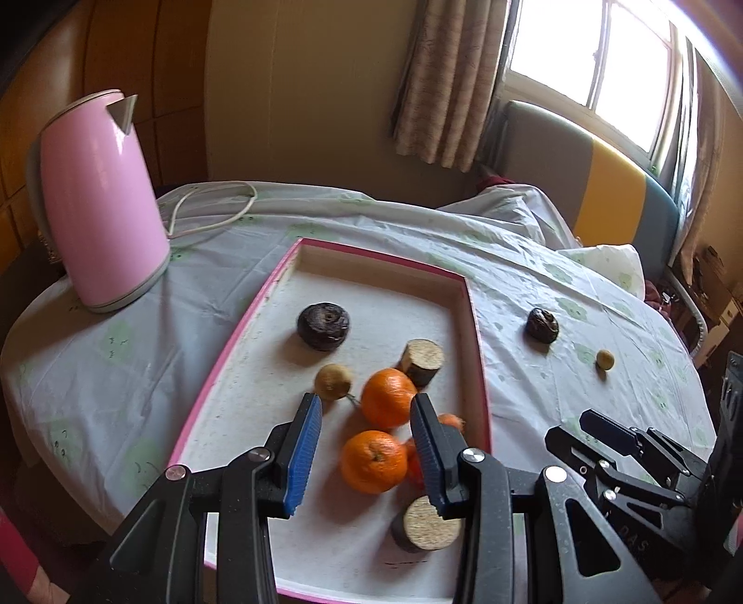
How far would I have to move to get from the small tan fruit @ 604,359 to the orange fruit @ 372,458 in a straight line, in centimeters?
32.7 cm
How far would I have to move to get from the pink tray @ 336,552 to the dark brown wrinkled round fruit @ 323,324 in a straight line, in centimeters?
16.5 cm
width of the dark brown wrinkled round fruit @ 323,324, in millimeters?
41 mm, roughly.
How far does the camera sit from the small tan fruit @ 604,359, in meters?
Estimated at 0.267 m.
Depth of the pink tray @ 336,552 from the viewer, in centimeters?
I'd say 12.8 cm.
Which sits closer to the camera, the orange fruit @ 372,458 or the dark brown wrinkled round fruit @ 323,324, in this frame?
The closer one is the orange fruit.
